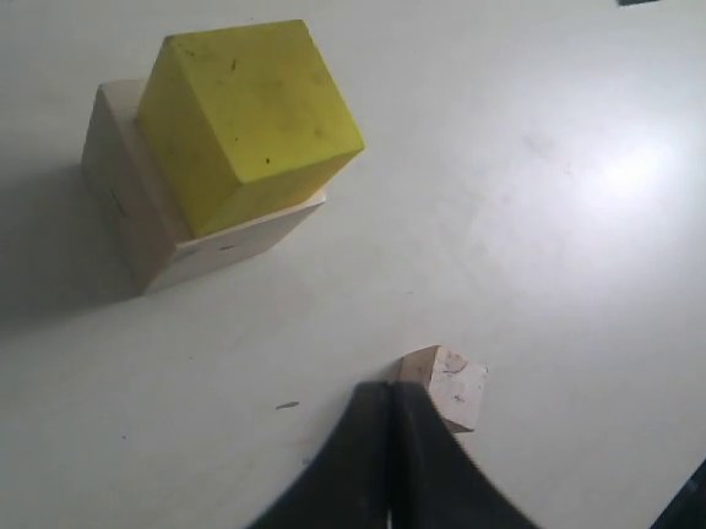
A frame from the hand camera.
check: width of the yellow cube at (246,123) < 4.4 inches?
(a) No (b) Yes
(b) Yes
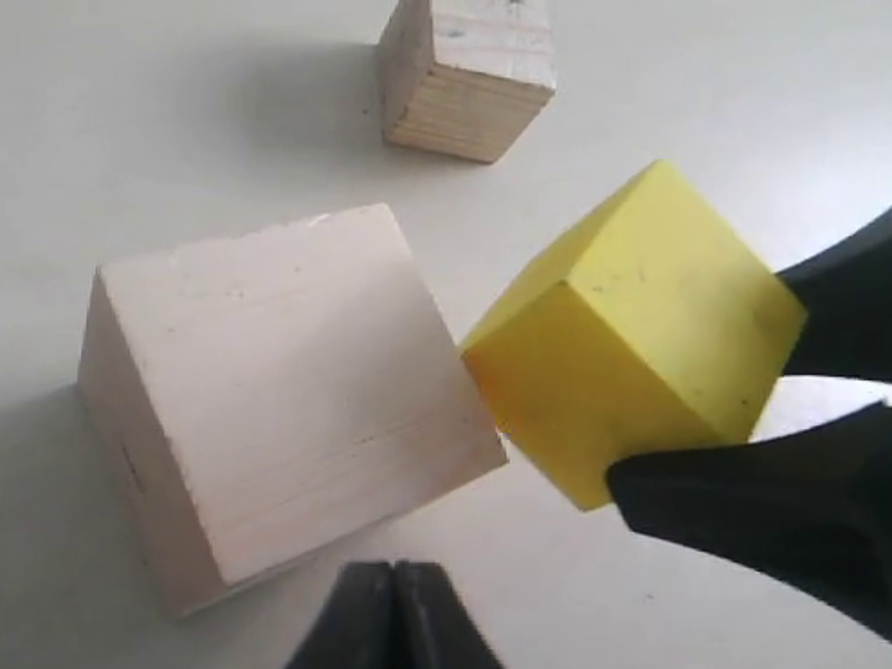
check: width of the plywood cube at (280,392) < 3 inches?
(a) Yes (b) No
(b) No
